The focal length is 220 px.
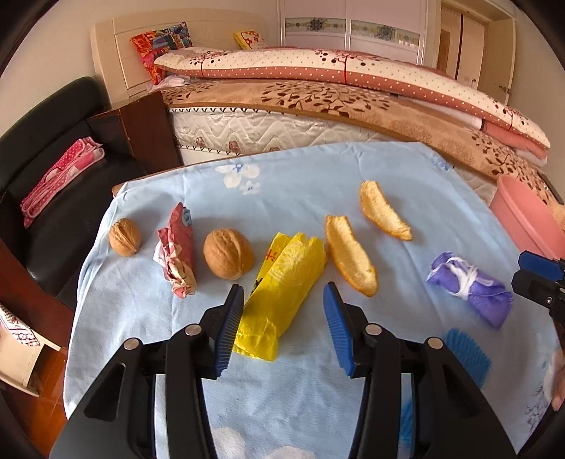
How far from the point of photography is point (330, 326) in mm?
101

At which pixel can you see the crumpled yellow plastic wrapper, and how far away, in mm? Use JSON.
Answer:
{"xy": [282, 286], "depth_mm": 129}

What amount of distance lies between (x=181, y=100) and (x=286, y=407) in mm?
854

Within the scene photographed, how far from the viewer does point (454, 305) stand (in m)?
0.131

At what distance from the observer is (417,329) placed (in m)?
0.124

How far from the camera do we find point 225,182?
226mm

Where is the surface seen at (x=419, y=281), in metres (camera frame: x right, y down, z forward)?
(0.112, 0.040, 0.151)

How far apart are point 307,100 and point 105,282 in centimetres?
54.2

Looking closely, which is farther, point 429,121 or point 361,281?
point 429,121

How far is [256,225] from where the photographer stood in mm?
191

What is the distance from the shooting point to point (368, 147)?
269 millimetres

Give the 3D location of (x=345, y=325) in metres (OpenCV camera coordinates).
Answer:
(0.025, 0.038, 0.082)

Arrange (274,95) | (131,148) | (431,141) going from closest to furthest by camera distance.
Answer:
1. (431,141)
2. (274,95)
3. (131,148)

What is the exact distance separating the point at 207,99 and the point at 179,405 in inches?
29.16

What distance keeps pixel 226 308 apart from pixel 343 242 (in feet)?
0.335

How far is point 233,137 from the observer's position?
628mm

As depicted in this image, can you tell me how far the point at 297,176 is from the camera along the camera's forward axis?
23.5 cm

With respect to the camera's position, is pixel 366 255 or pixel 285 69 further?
pixel 285 69
